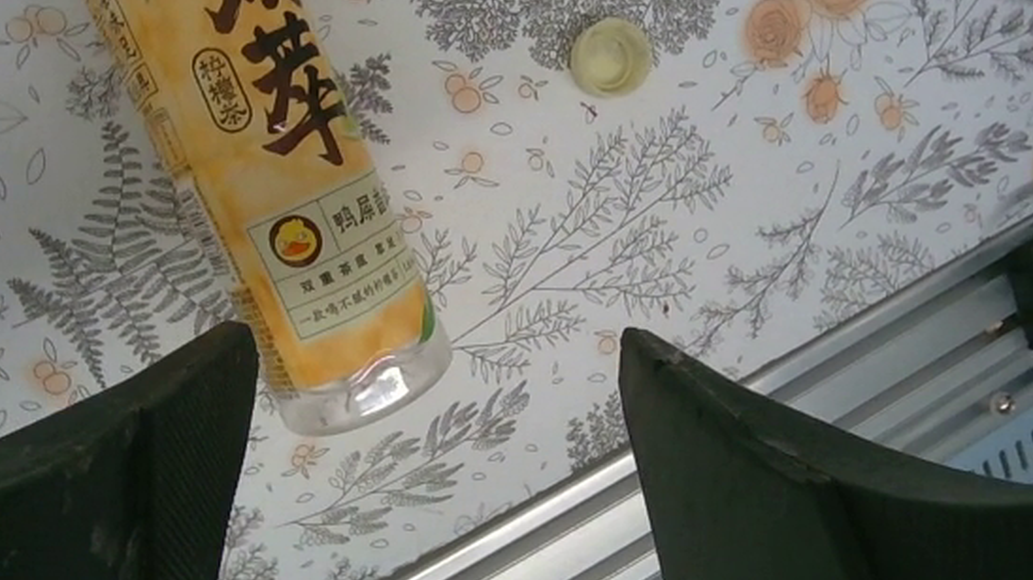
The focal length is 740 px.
If this photo were flipped left-to-right, would the pale yellow cap seen at (611, 57) appear to the left or right of the amber bottle seen at (255, 115)?
left
Suppose the pale yellow cap seen at (611, 57) and the amber bottle seen at (255, 115) swapped spots. In the image, which side of the amber bottle seen at (255, 115) would the pale yellow cap seen at (611, 57) then be on: right or left?
left
